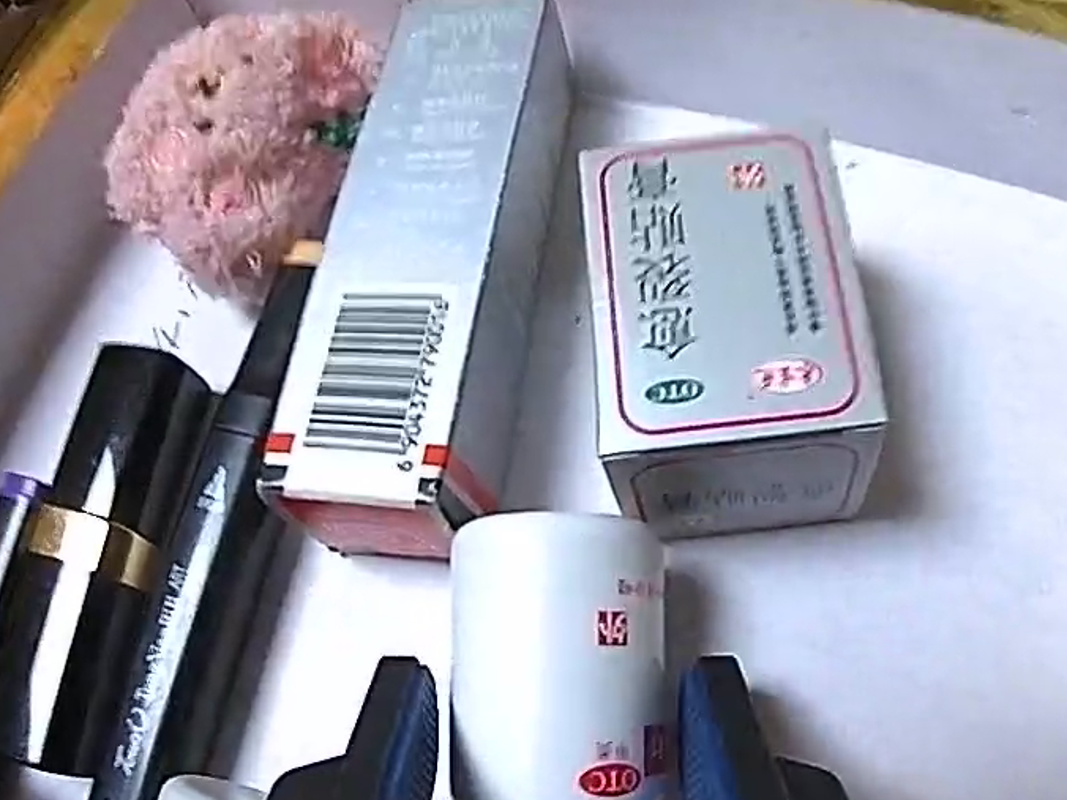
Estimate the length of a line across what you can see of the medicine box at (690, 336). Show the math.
Actual span ≈ 3.3 cm
Opposite edges: (594, 346), (868, 319)
Span in the image = √((868 − 594)² + (346 − 319)²) = 275 px
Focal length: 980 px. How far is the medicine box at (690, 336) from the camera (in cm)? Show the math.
Distance from the camera = focal length × actual span / span in the image = 980 × 3.3 / 275 = 11.8 cm
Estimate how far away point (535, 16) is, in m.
0.150
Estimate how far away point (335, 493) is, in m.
0.125
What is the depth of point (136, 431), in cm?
15.1
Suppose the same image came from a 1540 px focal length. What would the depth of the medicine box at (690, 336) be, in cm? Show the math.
Distance from the camera = focal length × actual span / span in the image = 1540 × 3.3 / 275 = 18.5 cm
